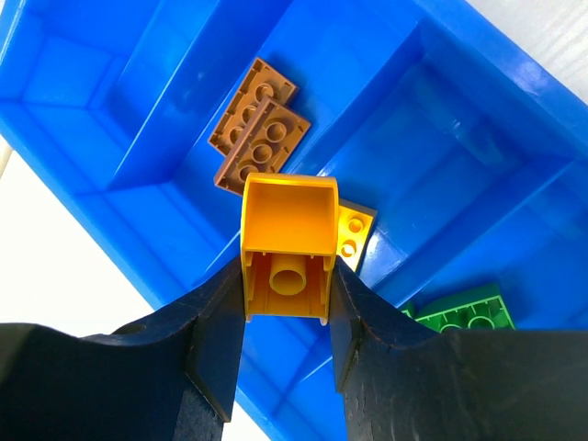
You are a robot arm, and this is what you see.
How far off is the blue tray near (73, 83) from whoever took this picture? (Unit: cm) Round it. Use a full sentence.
The blue tray near (73, 83) appears at a camera distance of 24 cm.
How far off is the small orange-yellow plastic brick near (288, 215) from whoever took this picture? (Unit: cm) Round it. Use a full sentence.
The small orange-yellow plastic brick near (288, 215) appears at a camera distance of 13 cm.
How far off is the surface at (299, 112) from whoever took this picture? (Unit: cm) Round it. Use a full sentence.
The surface at (299, 112) appears at a camera distance of 23 cm.
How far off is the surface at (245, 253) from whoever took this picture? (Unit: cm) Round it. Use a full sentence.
The surface at (245, 253) appears at a camera distance of 13 cm.
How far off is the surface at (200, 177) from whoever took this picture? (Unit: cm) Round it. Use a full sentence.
The surface at (200, 177) appears at a camera distance of 26 cm.
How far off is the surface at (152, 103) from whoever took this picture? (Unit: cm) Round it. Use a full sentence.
The surface at (152, 103) appears at a camera distance of 26 cm.
